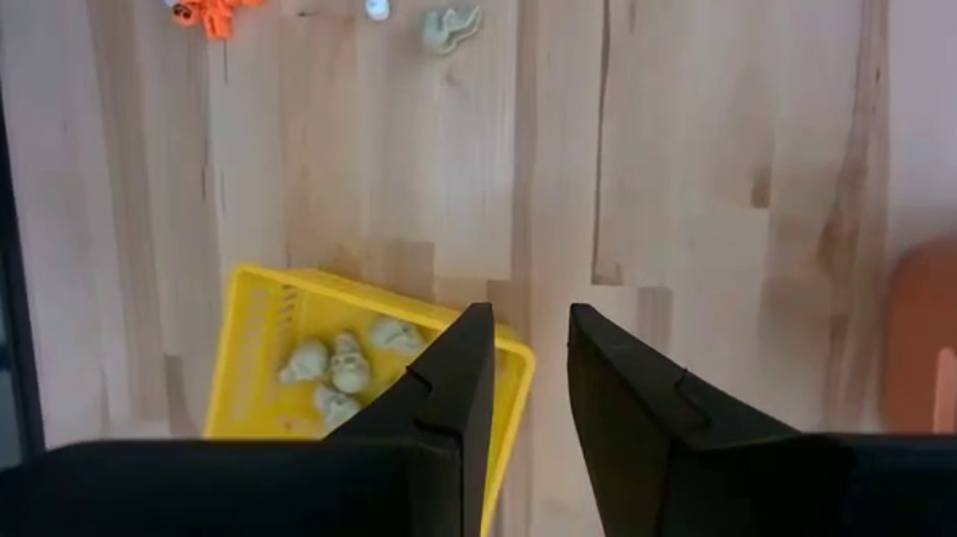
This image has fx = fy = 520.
> Check whether the small white trinket at x=310, y=358 lies right of the TCP. Answer yes or no.
no
> In the wrist cam view, is the white skeleton at x=377, y=5 up or down from where the gripper points, and by how much?
From the hand camera's perspective, the white skeleton at x=377, y=5 is offset from the gripper centerline by 7.7 cm up.
> Does the white skeleton at x=377, y=5 lie on the left-hand or right-hand side of the gripper?
To grasp the white skeleton at x=377, y=5, the jaws have to slide left.
> How far should the end effector advance along its axis to be level with the small white trinket at x=310, y=358?
The fingertips would draw even with the small white trinket at x=310, y=358 after a forward move of 15.7 cm.
> Looking at the wrist camera feed, what's the up/down separation between the small white trinket at x=310, y=358 and the gripper's pointing line?
Aligning the fingers with the small white trinket at x=310, y=358, as seen in the wrist camera, takes a vertical move of 10.8 cm down.
